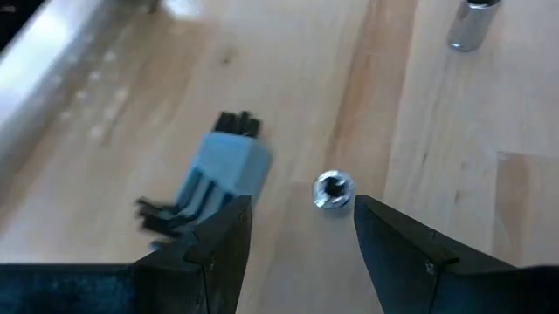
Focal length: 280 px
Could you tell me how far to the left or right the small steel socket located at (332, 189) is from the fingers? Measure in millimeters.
11 mm right

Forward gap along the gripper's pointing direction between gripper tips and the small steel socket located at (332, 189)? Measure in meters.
approx. 0.011 m

